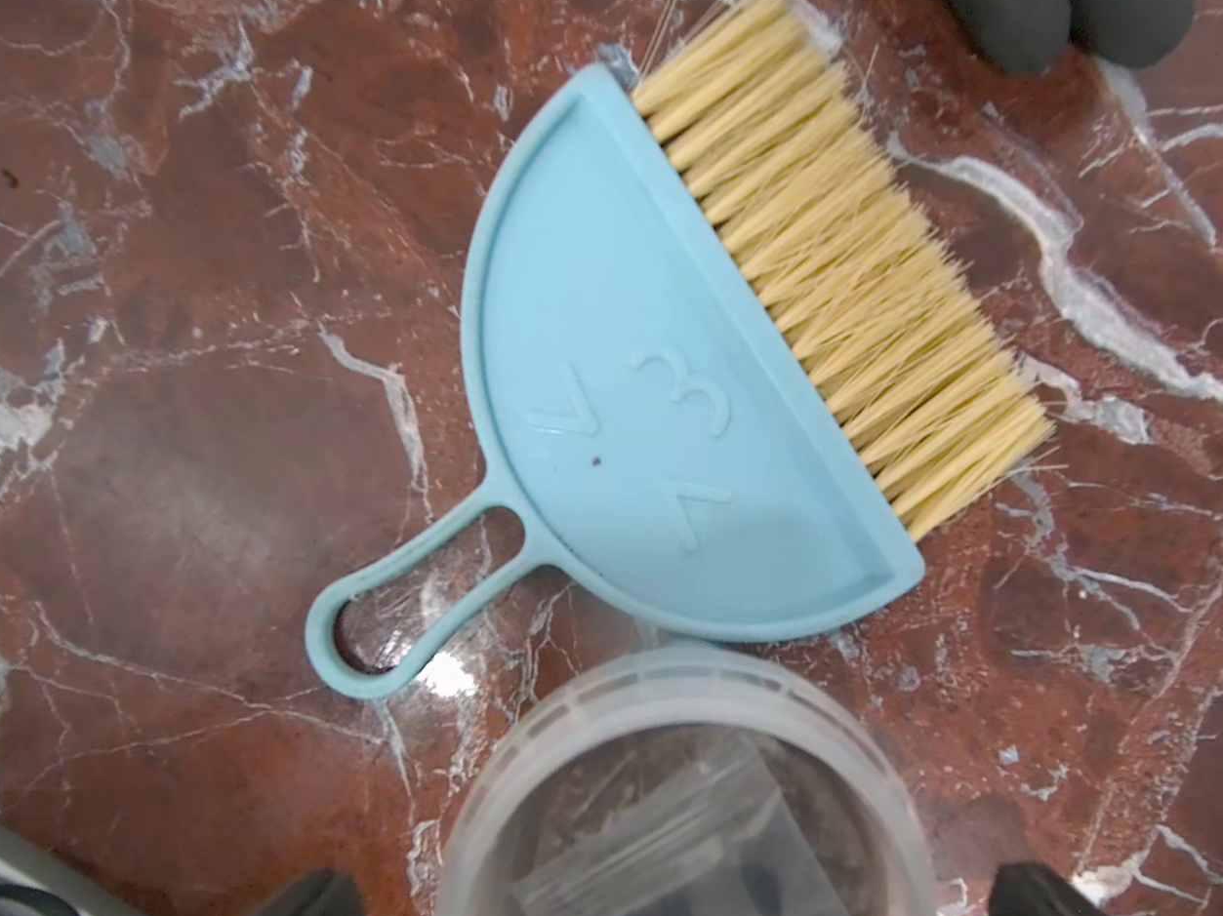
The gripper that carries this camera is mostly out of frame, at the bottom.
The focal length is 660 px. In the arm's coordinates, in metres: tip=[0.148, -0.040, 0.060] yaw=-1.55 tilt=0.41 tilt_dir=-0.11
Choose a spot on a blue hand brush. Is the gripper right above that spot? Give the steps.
Blue hand brush: at (652, 401)
Going straight down, the gripper lands at: (659, 749)
Gap right in the image ~ -0.001 m
Gap up in the image ~ 0.073 m
Image right, in the arm's axes = (cos(yaw), sin(yaw)) = (cos(-1.55), sin(-1.55)) = (0.021, -1.000)
Image up, in the arm's axes = (-sin(yaw), cos(yaw)) = (1.000, 0.021)
Move = gap right * image right + gap up * image up = -0.001 * (0.021, -1.000) + 0.073 * (1.000, 0.021) = (0.073, 0.003) m
Goal = tip + move = (0.148, -0.040) + (0.073, 0.003) = (0.221, -0.037) m
Length of the move = sqrt(0.073**2 + 0.003**2) = 0.073 m
Lined up (within 0.02 m)? 0.073 >= 0.02, so no
